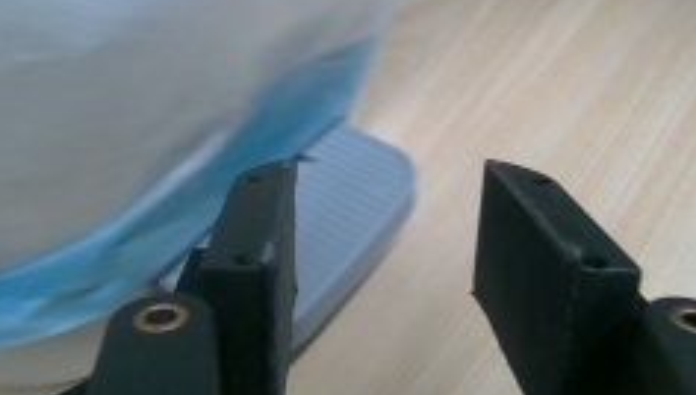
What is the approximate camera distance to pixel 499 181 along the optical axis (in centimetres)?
9.6

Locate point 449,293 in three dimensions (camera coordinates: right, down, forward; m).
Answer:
(0.028, 0.026, 0.180)

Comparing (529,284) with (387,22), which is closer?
(529,284)

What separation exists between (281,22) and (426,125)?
117 millimetres

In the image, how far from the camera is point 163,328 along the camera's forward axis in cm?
6.8

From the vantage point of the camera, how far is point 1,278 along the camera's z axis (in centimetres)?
11.5

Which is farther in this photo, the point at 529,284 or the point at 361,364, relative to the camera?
the point at 361,364

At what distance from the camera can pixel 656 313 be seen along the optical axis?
7.1 centimetres

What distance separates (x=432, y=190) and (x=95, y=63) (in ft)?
0.436

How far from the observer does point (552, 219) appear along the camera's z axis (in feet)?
0.270

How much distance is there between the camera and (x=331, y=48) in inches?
5.83

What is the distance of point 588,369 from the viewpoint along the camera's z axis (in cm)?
7.6

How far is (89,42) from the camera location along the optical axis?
8.8cm

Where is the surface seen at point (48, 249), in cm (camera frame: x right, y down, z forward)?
(-5.5, 0.9, 11.6)

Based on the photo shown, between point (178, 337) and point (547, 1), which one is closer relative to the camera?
point (178, 337)

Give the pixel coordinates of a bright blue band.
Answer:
(151, 246)

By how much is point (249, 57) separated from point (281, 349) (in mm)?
59

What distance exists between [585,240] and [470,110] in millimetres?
161
